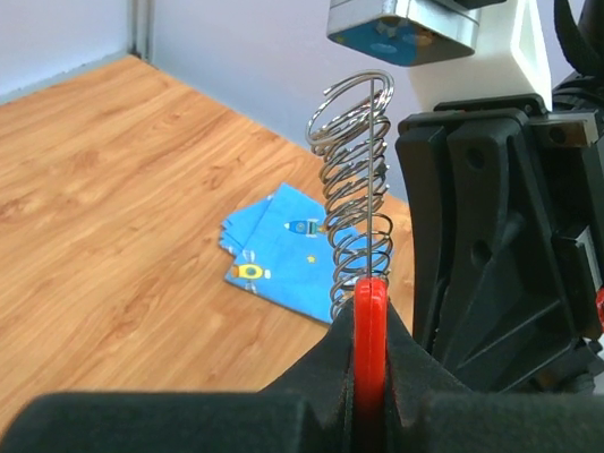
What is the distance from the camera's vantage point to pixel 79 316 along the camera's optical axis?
0.509m

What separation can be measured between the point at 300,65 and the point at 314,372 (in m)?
0.761

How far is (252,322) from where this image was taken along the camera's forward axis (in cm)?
54.7

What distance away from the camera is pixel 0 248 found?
1.788 feet

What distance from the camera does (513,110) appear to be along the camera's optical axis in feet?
0.502

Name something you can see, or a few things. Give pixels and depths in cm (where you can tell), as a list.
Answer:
- blue cloth (275,247): 61.8 cm
- keyring (354,197)

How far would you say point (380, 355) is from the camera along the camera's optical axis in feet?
0.306

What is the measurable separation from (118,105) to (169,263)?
0.309 meters

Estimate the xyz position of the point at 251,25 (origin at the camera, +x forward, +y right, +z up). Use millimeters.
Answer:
(800, -77, 316)

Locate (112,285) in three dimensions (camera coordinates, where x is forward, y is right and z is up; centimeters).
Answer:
(54.3, -19.5, -6.3)

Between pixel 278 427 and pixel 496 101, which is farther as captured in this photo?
pixel 496 101

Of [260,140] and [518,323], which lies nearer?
[518,323]

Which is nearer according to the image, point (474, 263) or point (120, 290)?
point (474, 263)

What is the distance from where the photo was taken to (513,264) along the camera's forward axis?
0.580 feet

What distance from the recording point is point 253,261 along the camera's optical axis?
0.595m

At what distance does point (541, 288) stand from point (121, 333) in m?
0.432

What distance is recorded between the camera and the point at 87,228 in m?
0.590

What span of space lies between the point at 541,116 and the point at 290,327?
0.435 meters
